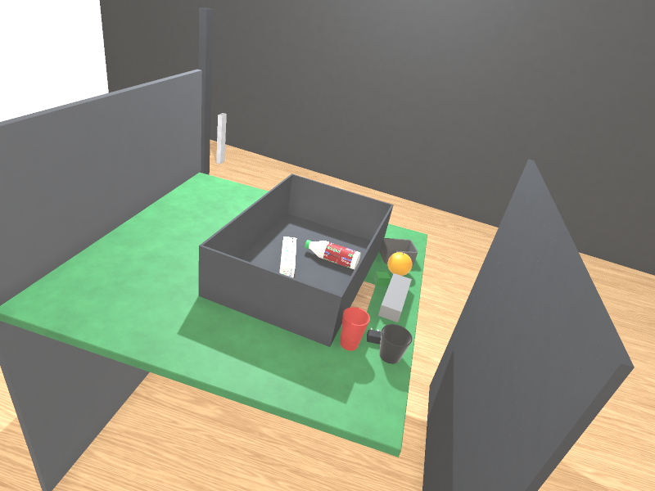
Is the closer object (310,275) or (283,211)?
(310,275)

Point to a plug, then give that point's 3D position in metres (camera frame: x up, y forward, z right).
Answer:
[373, 336], at (-0.246, 1.163, 0.125)

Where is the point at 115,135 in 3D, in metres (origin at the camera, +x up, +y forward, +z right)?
(0.333, 1.304, -0.639)

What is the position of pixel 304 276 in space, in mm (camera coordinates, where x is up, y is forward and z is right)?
(-98, 1376, -72)

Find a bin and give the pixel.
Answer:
(397, 246)

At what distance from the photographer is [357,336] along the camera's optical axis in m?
1.105

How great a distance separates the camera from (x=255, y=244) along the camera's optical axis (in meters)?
1.484

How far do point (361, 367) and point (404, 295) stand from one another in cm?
31.1

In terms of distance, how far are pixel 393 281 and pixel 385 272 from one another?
0.062 meters

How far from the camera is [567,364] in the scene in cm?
83.8

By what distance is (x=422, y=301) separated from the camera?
9.036ft

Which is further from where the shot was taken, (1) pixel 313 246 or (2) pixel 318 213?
(2) pixel 318 213

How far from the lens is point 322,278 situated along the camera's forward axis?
1.380 m

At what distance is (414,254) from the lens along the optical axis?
4.980ft

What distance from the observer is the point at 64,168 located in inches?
45.06

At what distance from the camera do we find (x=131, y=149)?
4.574 feet

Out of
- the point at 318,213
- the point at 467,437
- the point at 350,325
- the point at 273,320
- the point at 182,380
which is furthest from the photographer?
the point at 318,213

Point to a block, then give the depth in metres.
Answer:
(395, 298), 1.293 metres

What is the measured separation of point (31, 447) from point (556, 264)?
5.229 feet

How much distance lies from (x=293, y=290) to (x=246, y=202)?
74.3 centimetres
